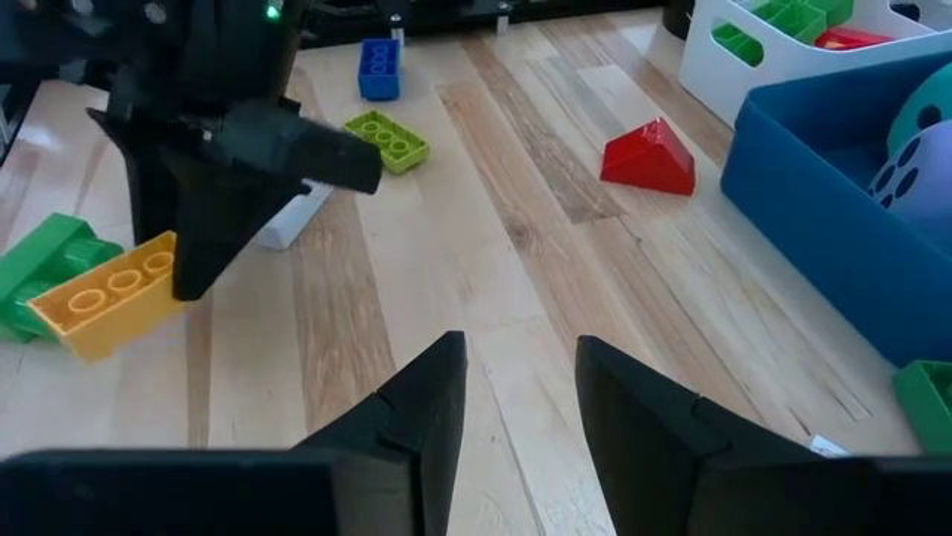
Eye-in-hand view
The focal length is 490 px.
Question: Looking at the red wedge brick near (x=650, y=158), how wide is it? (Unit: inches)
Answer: The red wedge brick near (x=650, y=158): about 2.4in.

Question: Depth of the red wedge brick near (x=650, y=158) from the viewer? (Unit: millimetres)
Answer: I'd estimate 326mm.

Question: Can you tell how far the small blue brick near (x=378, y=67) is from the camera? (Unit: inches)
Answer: Roughly 15.6in.

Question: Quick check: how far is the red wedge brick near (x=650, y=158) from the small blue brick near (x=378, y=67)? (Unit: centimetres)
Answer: I get 22.9cm.

